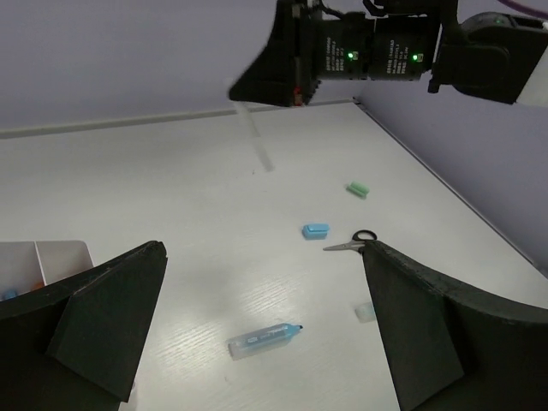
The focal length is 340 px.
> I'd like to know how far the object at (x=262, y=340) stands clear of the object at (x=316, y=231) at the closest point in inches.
6.6 inches
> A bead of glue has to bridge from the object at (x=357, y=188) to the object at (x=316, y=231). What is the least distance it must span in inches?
5.6 inches
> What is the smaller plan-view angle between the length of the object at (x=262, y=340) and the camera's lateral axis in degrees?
21°
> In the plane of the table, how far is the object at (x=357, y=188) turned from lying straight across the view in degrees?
33°
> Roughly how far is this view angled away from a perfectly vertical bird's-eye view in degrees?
45°
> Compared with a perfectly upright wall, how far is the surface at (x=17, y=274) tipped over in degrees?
11°
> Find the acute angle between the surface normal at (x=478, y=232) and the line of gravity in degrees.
0°
